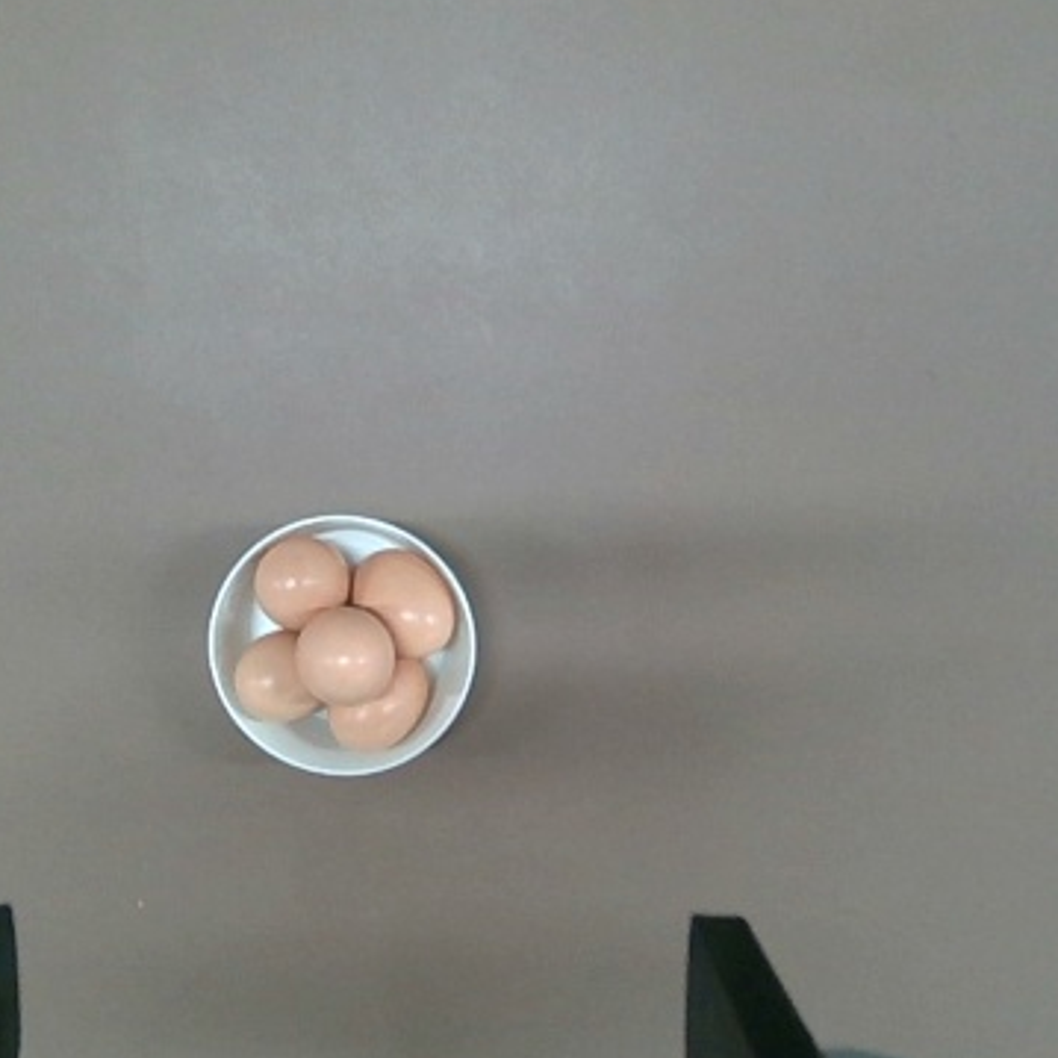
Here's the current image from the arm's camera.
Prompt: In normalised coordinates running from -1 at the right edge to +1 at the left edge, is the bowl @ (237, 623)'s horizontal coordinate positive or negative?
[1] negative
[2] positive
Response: 2

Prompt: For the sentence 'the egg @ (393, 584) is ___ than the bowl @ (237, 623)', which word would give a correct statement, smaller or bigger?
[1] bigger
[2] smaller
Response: 2

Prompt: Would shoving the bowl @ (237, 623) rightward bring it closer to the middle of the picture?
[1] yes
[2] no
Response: 1

